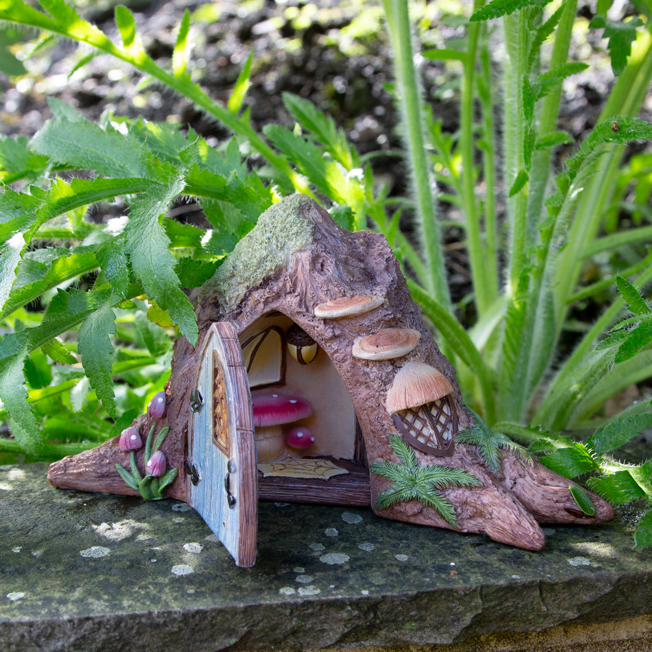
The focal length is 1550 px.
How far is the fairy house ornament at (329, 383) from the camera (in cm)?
60.0
